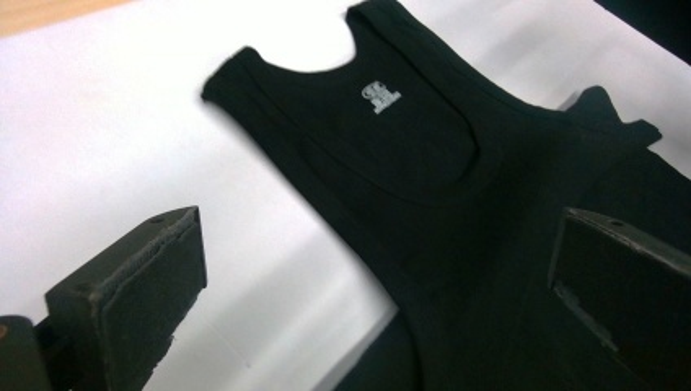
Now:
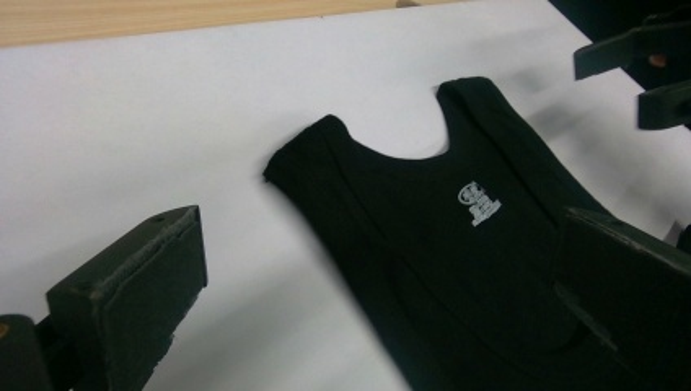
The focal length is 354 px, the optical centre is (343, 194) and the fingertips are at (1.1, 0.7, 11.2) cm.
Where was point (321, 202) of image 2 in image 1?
[246, 110]
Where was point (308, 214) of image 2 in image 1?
[238, 118]
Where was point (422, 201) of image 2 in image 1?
[330, 100]
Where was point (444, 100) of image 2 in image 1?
[351, 21]
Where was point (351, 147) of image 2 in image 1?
[266, 70]
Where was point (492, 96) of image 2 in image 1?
[394, 11]
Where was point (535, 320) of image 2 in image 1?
[426, 171]
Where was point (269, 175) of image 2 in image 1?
[206, 96]
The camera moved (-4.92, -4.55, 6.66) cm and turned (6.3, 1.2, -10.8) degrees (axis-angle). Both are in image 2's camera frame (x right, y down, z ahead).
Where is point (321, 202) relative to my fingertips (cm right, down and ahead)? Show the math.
Same point in image 1: (246, 110)
Lens distortion: small
With the camera's turn undone = (246, 110) rotated by (-6.3, -1.2, 10.8) degrees = (254, 133)
Disparity in y = 133 − 202 = -69 px
Pixels from centre = 133 − 194 = -61 px
Depth = (focal length × move down − pixels from centre × move ahead) ÷ disparity = (354 × (-4.55) − (-61) × 6.66) ÷ (-69) = (-1610.7 − (-406.26)) ÷ (-69) = -1204.44 ÷ (-69) = 17.5 cm
Right of the camera = (x − centre x) × depth ÷ focal length = (321 − 343) × 17.5 ÷ 354 = -1.1 cm
Down from the camera = (y − centre y) × depth ÷ focal length = (202 − 194) × 17.5 ÷ 354 = 0.4 cm
Offset = (right, down, depth) − fingertips = (-1.1, 0.4, 17.5) − (1.1, 0.7, 11.2) = (-2.2, -0.3, 6.3) cm
Between the fingers? no
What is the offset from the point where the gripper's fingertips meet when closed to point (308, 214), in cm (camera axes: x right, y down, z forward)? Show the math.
Same point in image 1: (238, 118)
Lens distortion: small
With the camera's turn undone = (238, 118) rotated by (-6.3, -1.2, 10.8) degrees = (244, 139)
Disparity in y = 139 − 214 = -75 px
Pixels from centre = 139 − 194 = -55 px
Depth = (focal length × move down − pixels from centre × move ahead) ÷ disparity = (354 × (-4.55) − (-55) × 6.66) ÷ (-75) = (-1610.7 − (-366.3)) ÷ (-75) = -1244.4 ÷ (-75) = 16.6 cm
Right of the camera = (x − centre x) × depth ÷ focal length = (308 − 343) × 16.6 ÷ 354 = -1.6 cm
Down from the camera = (y − centre y) × depth ÷ focal length = (214 − 194) × 16.6 ÷ 354 = 0.9 cm
Offset = (right, down, depth) − fingertips = (-1.6, 0.9, 16.6) − (1.1, 0.7, 11.2) = (-2.7, 0.2, 5.4) cm
Between the fingers? no
